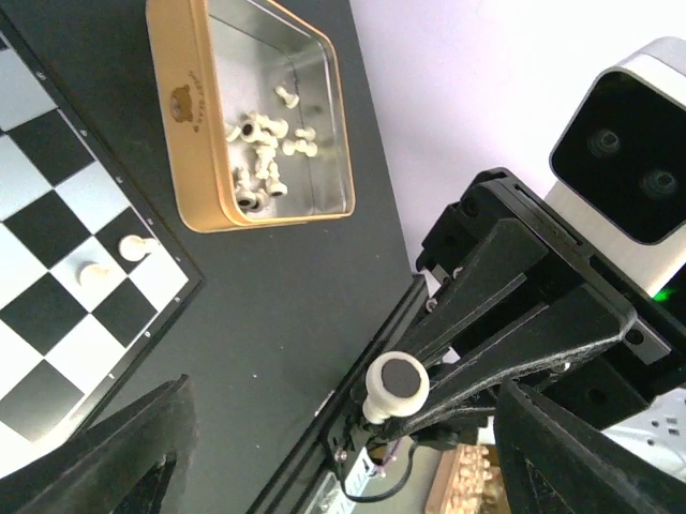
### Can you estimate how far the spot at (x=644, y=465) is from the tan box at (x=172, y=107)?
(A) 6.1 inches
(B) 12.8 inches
B

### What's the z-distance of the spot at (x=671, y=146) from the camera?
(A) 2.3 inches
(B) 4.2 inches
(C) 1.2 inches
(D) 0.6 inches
B

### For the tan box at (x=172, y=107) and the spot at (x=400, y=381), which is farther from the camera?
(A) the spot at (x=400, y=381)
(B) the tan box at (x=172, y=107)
B

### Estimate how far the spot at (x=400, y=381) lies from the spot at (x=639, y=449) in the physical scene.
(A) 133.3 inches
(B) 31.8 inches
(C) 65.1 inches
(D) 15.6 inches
D

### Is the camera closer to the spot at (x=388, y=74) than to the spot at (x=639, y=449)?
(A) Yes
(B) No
B

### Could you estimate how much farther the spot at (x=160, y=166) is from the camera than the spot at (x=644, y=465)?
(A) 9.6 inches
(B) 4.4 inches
A

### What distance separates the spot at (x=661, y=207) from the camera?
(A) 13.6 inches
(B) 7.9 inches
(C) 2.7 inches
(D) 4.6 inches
D

